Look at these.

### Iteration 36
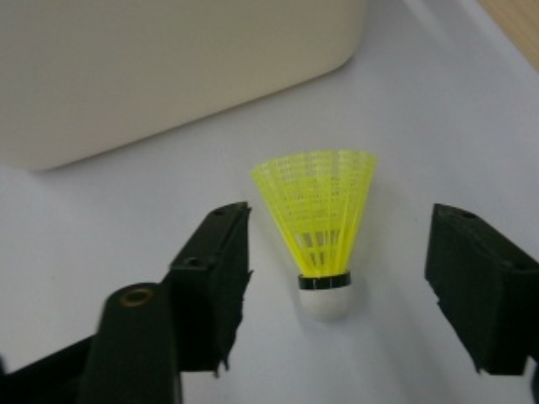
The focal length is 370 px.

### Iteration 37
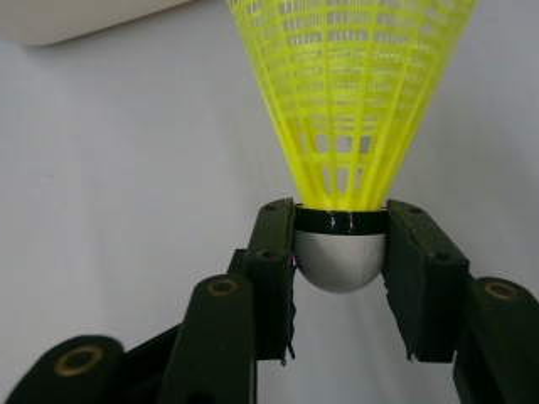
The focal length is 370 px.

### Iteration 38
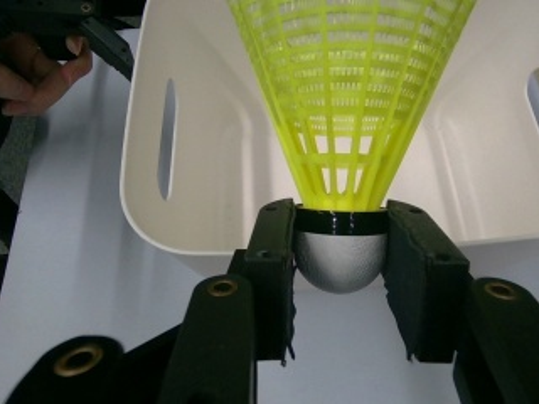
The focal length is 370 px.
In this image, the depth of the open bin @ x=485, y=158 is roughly 0.29 meters.
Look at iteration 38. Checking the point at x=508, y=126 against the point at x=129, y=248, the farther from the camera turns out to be the point at x=129, y=248.
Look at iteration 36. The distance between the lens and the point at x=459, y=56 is 0.25 meters.
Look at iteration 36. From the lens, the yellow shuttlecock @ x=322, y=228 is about 0.17 meters away.
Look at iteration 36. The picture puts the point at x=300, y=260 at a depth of 0.18 meters.
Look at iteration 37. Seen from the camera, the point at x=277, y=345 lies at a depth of 0.07 meters.
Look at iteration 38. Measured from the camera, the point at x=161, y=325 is 0.29 meters away.
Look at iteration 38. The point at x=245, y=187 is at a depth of 0.32 meters.
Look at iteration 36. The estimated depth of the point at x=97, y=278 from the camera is 0.21 meters.
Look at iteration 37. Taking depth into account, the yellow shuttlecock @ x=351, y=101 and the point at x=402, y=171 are 0.09 meters apart.
